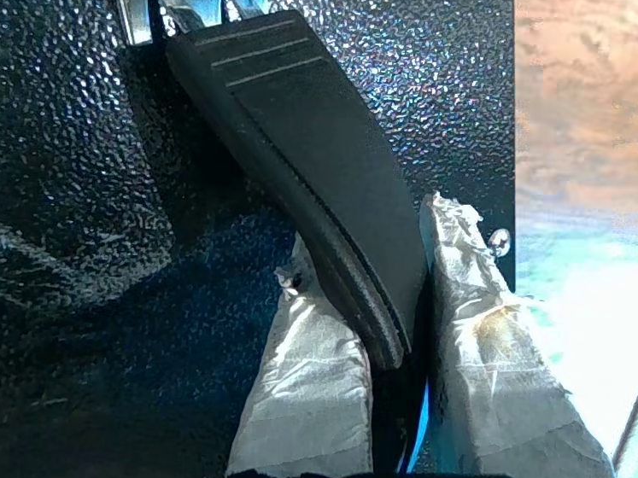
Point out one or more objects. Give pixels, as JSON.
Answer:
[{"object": "case", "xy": [5, 191]}]

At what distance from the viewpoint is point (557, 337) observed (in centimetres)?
59.1

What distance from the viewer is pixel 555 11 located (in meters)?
0.454

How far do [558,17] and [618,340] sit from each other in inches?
15.93

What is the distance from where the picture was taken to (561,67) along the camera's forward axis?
1.554 feet

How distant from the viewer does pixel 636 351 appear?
0.693 meters

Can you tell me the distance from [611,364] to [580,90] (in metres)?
0.366

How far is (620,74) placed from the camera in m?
0.515

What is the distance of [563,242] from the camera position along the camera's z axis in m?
0.538

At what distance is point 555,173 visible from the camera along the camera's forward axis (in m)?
0.503

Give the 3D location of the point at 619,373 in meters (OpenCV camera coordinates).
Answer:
(0.386, 0.173, 0.692)

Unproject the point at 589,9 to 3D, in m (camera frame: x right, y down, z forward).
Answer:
(0.236, -0.200, 0.473)

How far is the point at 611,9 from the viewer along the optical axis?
48.6cm
